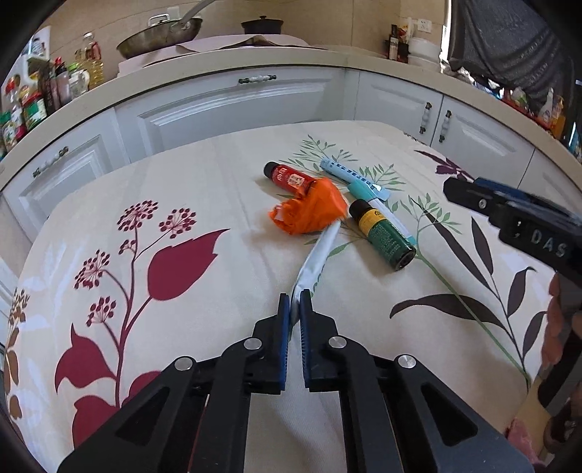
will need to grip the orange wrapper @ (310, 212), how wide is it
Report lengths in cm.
3.4 cm
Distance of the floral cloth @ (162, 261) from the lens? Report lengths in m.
0.164 m
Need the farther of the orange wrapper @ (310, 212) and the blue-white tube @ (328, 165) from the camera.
the blue-white tube
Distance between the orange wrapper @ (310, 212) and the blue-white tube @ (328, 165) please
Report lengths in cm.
10.5 cm
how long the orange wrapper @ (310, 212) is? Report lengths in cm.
5.5 cm
